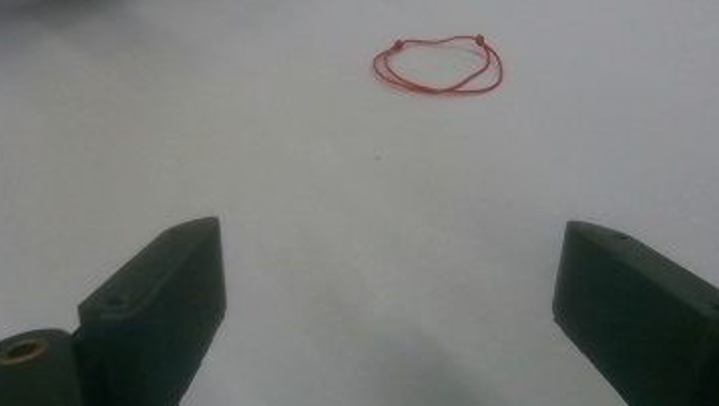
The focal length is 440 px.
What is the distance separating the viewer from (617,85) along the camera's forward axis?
0.225 metres

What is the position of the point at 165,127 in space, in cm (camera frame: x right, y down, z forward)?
(-9.7, -3.8, 21.6)

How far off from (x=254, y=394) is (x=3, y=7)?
1.089 ft

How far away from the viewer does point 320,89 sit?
0.230m

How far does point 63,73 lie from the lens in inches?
9.74

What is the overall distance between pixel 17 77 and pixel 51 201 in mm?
111

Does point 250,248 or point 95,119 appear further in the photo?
point 95,119

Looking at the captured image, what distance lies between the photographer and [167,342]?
70 millimetres

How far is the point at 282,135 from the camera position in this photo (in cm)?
21.0

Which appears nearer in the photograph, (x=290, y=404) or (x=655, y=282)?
(x=655, y=282)

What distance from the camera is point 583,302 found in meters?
0.087

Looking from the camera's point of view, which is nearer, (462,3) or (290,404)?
(290,404)

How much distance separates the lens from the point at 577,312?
89 millimetres

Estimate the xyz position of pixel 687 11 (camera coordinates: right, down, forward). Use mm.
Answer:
(194, -114, 264)

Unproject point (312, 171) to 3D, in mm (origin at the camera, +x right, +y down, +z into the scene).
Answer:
(-21, -14, 195)

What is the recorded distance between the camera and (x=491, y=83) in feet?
0.750

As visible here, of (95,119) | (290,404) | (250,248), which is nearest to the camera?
(290,404)

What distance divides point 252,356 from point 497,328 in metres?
0.084

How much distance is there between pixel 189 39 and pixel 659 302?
0.889 ft

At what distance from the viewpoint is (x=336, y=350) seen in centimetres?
14.7

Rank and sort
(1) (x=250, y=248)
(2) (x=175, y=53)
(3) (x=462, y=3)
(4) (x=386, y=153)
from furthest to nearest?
(3) (x=462, y=3) → (2) (x=175, y=53) → (4) (x=386, y=153) → (1) (x=250, y=248)

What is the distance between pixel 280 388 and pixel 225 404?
18mm

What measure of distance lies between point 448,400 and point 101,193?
16.8cm
